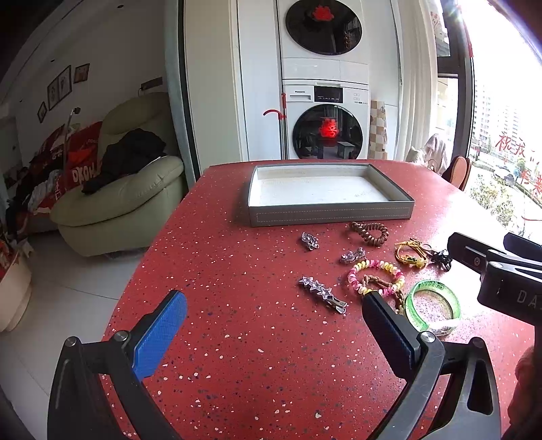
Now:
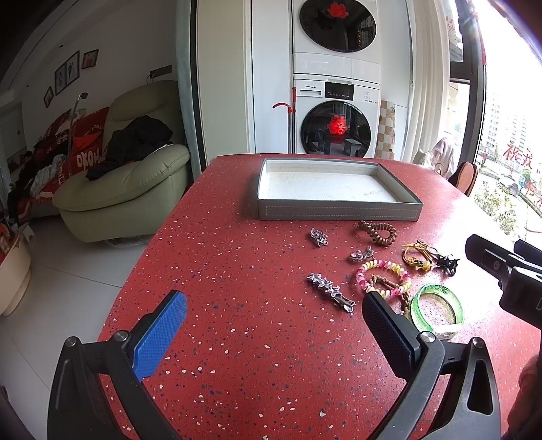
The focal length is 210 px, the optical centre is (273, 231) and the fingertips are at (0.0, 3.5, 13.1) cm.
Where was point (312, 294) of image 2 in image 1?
[304, 297]
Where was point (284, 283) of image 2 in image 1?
[276, 288]
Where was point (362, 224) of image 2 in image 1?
[353, 225]
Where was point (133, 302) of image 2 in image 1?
[130, 312]
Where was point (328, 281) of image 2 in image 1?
[319, 284]
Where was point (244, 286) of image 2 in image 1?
[237, 293]
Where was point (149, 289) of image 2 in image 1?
[146, 299]
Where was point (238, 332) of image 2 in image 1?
[233, 337]
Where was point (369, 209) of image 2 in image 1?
[359, 209]
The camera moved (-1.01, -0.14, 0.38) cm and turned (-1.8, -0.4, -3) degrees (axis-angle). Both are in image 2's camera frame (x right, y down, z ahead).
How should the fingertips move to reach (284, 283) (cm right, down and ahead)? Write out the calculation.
Match in image 1: (276, 288)
Lens distortion: small
With the camera's turn undone = (276, 288) rotated by (1.8, 0.4, 3) degrees = (275, 281)
Disparity in x = 275 - 284 = -9 px, too small to triangulate
Depth by eye ≈ 22.6 cm
Right of the camera ≈ 1.2 cm
Down from the camera ≈ 5.8 cm
Offset = (right, down, depth) - fingertips = (1.2, 5.8, 22.6) - (0.0, 3.5, 13.1) = (1.2, 2.3, 9.5) cm
Would the fingertips close on that exact spot? no
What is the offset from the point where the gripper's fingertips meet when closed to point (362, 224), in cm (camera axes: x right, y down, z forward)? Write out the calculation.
Match in image 1: (353, 225)
Lens distortion: small
With the camera's turn undone = (353, 225) rotated by (1.8, 0.4, 3) degrees = (355, 223)
Disparity in x = 355 - 362 = -7 px, too small to triangulate
Depth by eye ≈ 28.2 cm
Right of the camera ≈ 12.8 cm
Down from the camera ≈ -1.1 cm
Offset = (right, down, depth) - fingertips = (12.8, -1.1, 28.2) - (0.0, 3.5, 13.1) = (12.8, -4.6, 15.1) cm
Would the fingertips close on that exact spot? no
